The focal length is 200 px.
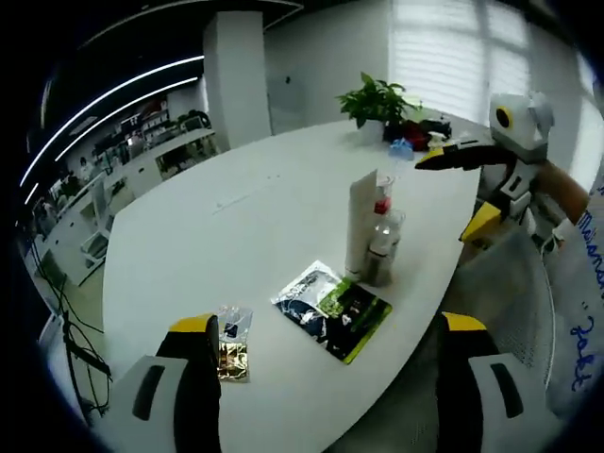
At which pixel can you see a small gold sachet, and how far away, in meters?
(229, 344), 0.246 meters

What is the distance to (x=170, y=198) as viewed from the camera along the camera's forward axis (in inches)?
24.37

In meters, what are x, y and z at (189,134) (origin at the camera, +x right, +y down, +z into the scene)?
(-1.919, -1.410, 2.169)

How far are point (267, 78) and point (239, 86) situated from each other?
3.162ft

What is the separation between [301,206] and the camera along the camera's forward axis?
20.12 inches

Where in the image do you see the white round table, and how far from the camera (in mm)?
[236,236], 433 mm

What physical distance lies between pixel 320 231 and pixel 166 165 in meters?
3.312

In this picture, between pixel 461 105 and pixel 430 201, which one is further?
pixel 461 105

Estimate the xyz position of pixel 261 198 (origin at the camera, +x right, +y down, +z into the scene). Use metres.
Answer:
(-0.171, -0.095, 0.551)

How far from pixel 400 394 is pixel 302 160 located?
78.2cm

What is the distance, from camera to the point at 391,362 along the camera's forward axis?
22.2 cm

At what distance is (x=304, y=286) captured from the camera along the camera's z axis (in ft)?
1.074

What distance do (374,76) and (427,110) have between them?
0.752 metres

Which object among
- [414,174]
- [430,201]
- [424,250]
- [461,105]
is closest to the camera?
[424,250]

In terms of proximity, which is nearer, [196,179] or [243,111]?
[196,179]

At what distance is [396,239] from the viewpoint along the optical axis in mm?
281

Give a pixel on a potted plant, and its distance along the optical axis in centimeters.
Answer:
(377, 94), 81.3 centimeters

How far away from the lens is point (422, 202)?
0.511 m

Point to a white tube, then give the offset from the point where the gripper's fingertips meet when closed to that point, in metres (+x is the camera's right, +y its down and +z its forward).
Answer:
(360,222), offset (0.051, -0.062, 0.118)

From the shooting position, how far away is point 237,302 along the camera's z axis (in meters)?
0.306

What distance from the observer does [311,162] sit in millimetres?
737
